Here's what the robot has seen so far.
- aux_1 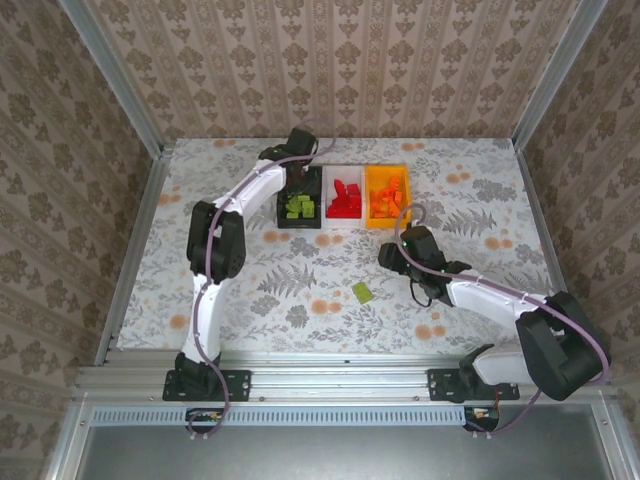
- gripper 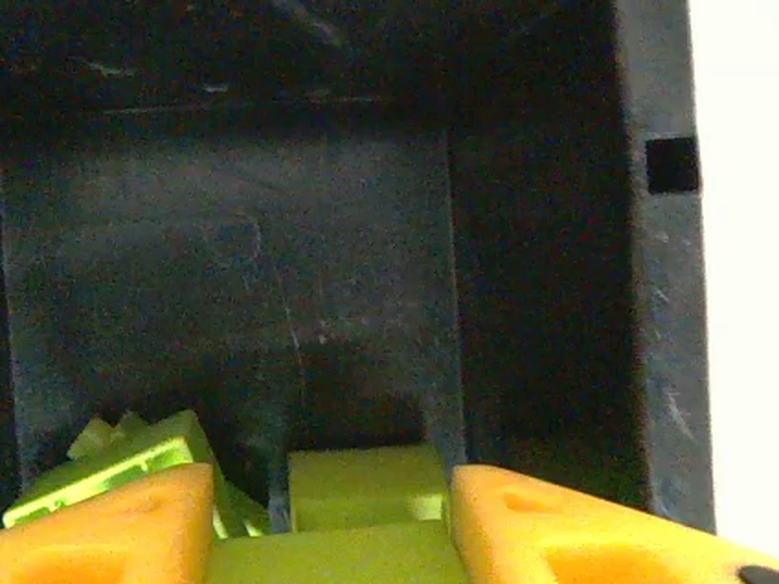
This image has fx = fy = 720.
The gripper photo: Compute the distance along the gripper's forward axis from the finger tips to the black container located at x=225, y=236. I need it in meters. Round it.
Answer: 0.07 m
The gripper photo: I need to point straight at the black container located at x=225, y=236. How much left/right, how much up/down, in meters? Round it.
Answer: 0.02 m left, then 0.00 m up
